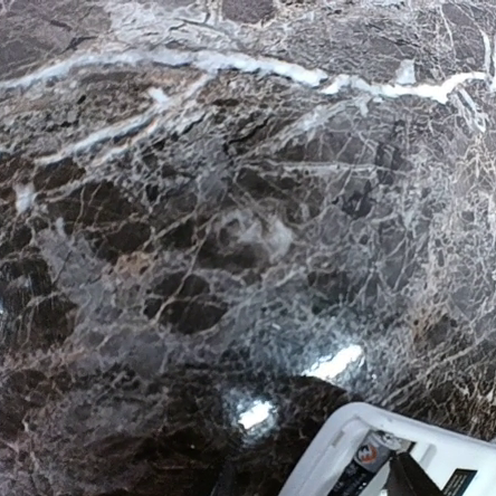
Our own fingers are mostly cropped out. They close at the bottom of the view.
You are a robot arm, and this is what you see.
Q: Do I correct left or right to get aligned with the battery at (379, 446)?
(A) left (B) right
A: (B) right
